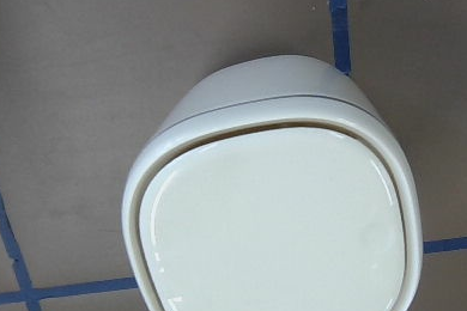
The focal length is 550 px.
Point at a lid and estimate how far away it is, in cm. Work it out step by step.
Position in the image: (271, 229)
Opposite edges: (146, 268), (402, 225)
Size in pixels = √((402 − 146)² + (268 − 225)²) = 260 px
Real size ≈ 11.3 cm
Depth = focal length × real size / size in pixels = 550 × 11.3 / 260 = 23.9 cm
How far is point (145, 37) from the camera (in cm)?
33.7
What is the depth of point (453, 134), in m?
0.37
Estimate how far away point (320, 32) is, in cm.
33.9
